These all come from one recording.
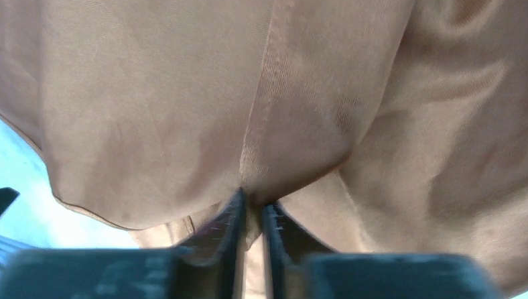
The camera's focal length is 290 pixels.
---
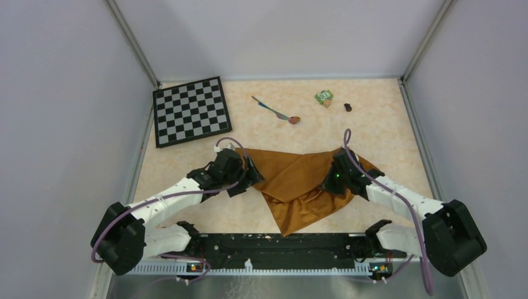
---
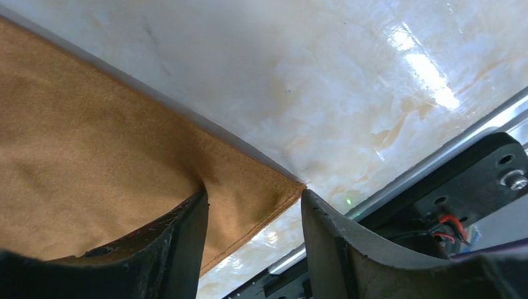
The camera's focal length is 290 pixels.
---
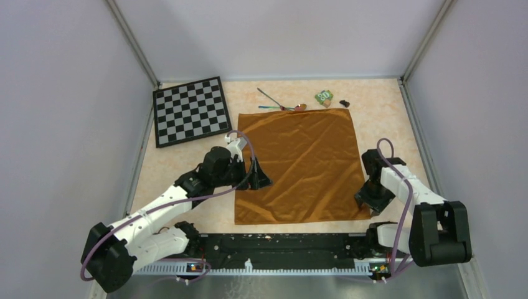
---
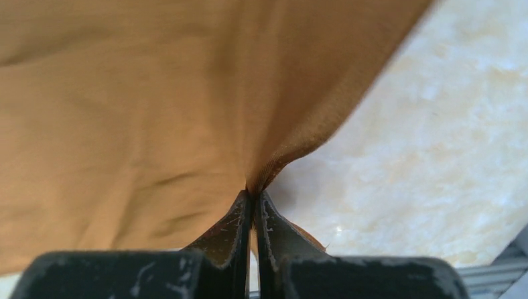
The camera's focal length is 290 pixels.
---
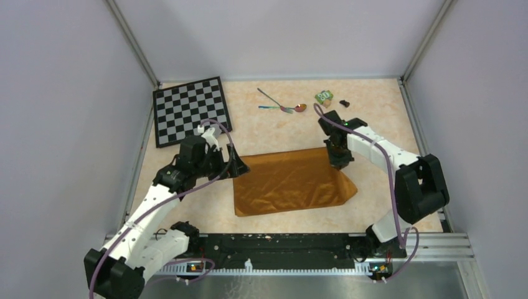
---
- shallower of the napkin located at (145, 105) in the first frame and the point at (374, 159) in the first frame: The point at (374, 159) in the first frame
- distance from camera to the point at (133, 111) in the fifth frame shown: 17.8 cm
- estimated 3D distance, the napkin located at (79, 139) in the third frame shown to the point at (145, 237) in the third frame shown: 6.1 cm
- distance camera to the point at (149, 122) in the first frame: 16.8 cm
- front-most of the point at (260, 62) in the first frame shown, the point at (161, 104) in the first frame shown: The point at (260, 62) in the first frame shown
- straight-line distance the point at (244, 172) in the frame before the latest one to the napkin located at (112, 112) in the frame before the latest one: 9.6 cm
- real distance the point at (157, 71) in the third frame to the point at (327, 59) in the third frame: 6.4 cm
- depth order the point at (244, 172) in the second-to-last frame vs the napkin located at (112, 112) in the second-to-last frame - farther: The point at (244, 172) in the second-to-last frame
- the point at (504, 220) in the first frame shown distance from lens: 10.8 cm
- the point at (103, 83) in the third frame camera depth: 10.3 cm
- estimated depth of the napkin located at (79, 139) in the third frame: 11.6 cm
